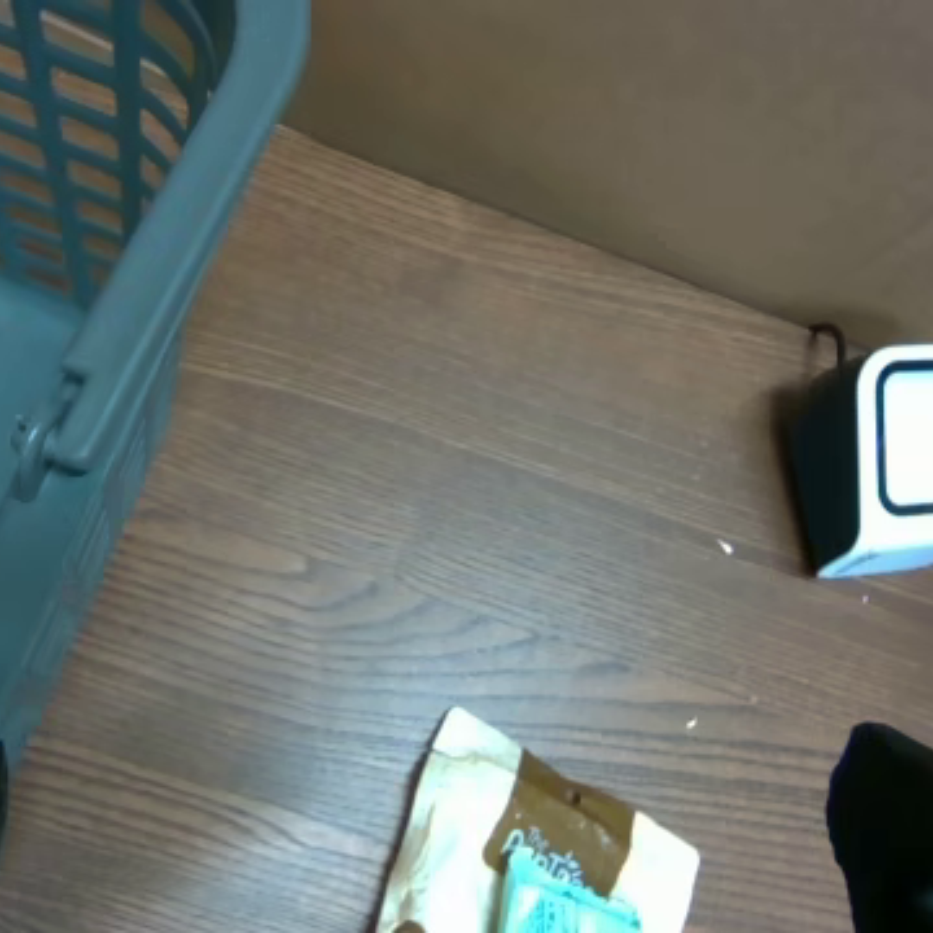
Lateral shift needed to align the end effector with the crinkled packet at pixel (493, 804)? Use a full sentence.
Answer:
I need to move sideways to line up with the crinkled packet at pixel (493, 804), and the move is 1.9 in right.
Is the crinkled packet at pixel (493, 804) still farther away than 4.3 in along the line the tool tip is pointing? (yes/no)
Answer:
Yes.
